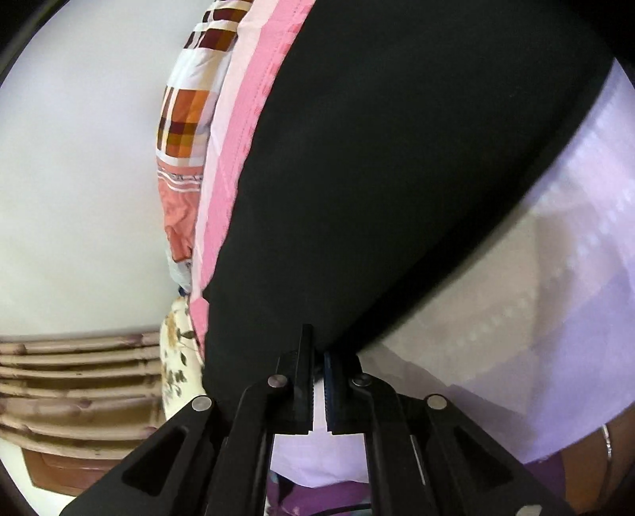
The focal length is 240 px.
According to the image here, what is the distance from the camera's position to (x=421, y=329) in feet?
0.298

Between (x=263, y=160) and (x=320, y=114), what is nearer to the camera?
(x=320, y=114)

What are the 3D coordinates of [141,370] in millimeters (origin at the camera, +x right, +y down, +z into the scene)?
(-937, 542, 968)

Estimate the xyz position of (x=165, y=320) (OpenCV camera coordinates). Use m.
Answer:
(-0.694, 0.239, 0.945)

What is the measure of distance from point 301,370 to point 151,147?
0.758 m

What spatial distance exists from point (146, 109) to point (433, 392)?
2.568 feet

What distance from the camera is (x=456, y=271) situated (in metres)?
0.079

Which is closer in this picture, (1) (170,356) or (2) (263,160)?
(2) (263,160)

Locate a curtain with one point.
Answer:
(71,376)

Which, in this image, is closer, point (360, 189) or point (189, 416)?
point (189, 416)

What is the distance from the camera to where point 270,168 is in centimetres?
15.6

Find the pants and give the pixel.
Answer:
[397,178]

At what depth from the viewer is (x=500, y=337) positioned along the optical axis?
0.206 feet

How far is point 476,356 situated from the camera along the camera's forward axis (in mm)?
70

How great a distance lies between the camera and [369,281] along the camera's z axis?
4.10 inches

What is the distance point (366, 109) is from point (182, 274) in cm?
82.5

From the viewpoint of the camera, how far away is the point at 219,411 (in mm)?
66

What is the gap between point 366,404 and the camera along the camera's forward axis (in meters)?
0.070

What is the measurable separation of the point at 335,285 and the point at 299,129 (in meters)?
0.098
